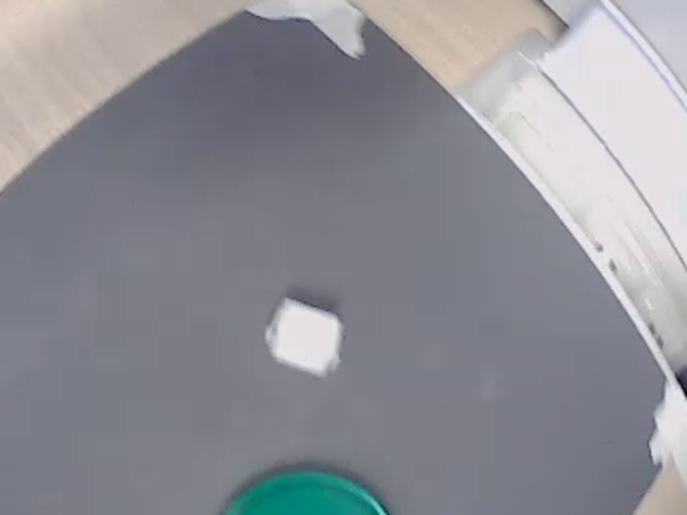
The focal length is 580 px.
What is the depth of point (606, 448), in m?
0.273
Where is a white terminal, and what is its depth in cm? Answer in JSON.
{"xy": [306, 334], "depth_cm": 24.6}
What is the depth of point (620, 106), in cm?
32.2
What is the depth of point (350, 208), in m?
0.277
